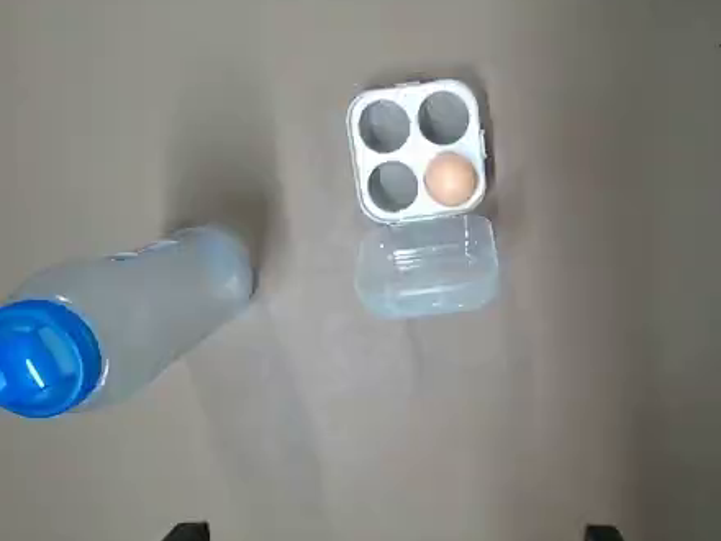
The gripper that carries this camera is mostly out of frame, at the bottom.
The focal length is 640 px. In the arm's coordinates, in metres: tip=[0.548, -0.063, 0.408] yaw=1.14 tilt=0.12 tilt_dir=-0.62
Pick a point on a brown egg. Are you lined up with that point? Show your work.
Brown egg: pixel (449, 172)
Spot straight below the gripper: (439, 304)
Offset right in the picture ≈ 0.006 m
Offset up in the picture ≈ 0.086 m
Picture right, in the arm's axes = (cos(yaw), sin(yaw)) = (cos(1.14), sin(1.14)) = (0.418, 0.909)
Picture up, in the arm's axes = (-sin(yaw), cos(yaw)) = (-0.909, 0.418)
Move = offset right × picture right + offset up × picture up = 0.006 × (0.418, 0.909) + 0.086 × (-0.909, 0.418) = (-0.076, 0.041) m
Goal = tip + move = (0.548, -0.063) + (-0.076, 0.041) = (0.472, -0.022) m
Distance to move = √((-0.076)² + 0.041²) = 0.086 m
Lined up (within 0.02 m)? 0.086 ≥ 0.02, so no
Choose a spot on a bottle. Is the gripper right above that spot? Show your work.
Bottle: pixel (89, 331)
Spot straight below the gripper: (439, 304)
Offset right in the picture ≈ -0.179 m
Offset up in the picture ≈ 0.007 m (as if seen from straight overhead; perspective puts the point's pixel below the landing spot)
Picture right, in the arm's axes = (cos(yaw), sin(yaw)) = (cos(1.14), sin(1.14)) = (0.418, 0.909)
Picture up, in the arm's axes = (-sin(yaw), cos(yaw)) = (-0.909, 0.418)
Move = offset right × picture right + offset up × picture up = -0.179 × (0.418, 0.909) + 0.007 × (-0.909, 0.418) = (-0.081, -0.160) m
Goal = tip + move = (0.548, -0.063) + (-0.081, -0.160) = (0.467, -0.223) m
Distance to move = √((-0.081)² + (-0.160)²) = 0.179 m
Lined up (within 0.02 m)? 0.179 ≥ 0.02, so no
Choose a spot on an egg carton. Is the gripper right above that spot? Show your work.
Egg carton: pixel (417, 122)
Spot straight below the gripper: (439, 304)
Offset right in the picture ≈ -0.020 m
Offset up in the picture ≈ 0.125 m
Picture right, in the arm's axes = (cos(yaw), sin(yaw)) = (cos(1.14), sin(1.14)) = (0.418, 0.909)
Picture up, in the arm's axes = (-sin(yaw), cos(yaw)) = (-0.909, 0.418)
Move = offset right × picture right + offset up × picture up = -0.020 × (0.418, 0.909) + 0.125 × (-0.909, 0.418) = (-0.122, 0.034) m
Goal = tip + move = (0.548, -0.063) + (-0.122, 0.034) = (0.426, -0.029) m
Distance to move = √((-0.122)² + 0.034²) = 0.127 m
Lined up (within 0.02 m)? 0.127 ≥ 0.02, so no
